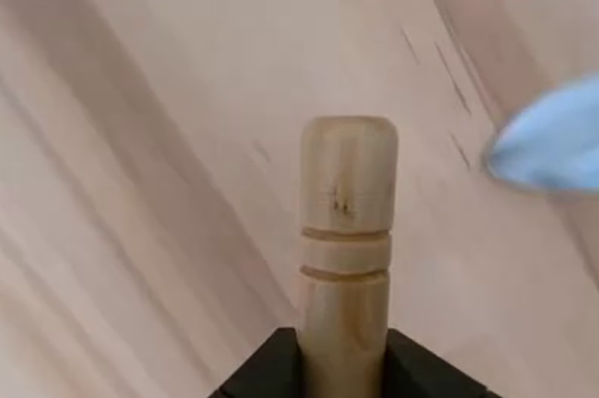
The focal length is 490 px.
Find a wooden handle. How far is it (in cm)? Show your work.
Pixel: (348, 154)
Opposite edges: (299, 326), (386, 329)
Apparent size = sqrt((386 - 299)**2 + (329 - 326)**2) = 87 px
Actual size ~ 1.6 cm
Depth = focal length * actual size / apparent size = 490 * 1.6 / 87 = 9.0 cm
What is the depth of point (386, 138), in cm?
8.4
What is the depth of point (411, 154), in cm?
19.9
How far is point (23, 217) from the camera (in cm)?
21.0
